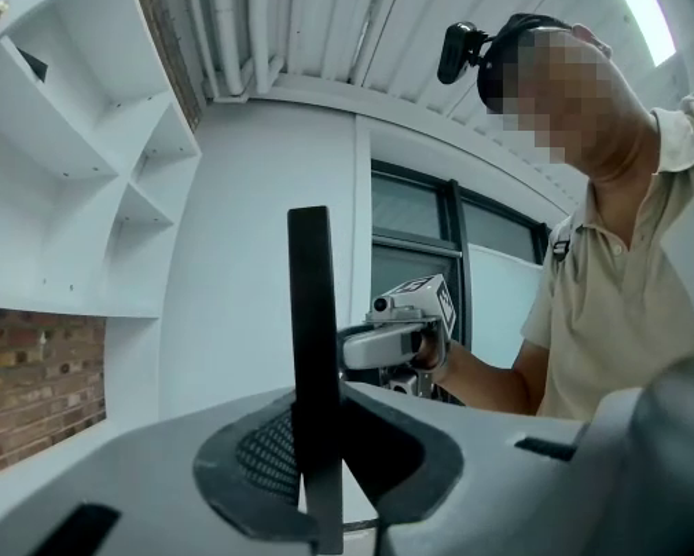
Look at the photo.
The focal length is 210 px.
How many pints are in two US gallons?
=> 16 pints
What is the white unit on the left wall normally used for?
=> It is normally used for storing or displaying things on its shelves.
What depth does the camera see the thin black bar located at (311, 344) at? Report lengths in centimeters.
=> 8.6
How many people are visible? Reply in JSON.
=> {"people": 1}
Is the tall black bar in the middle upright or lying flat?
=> Upright
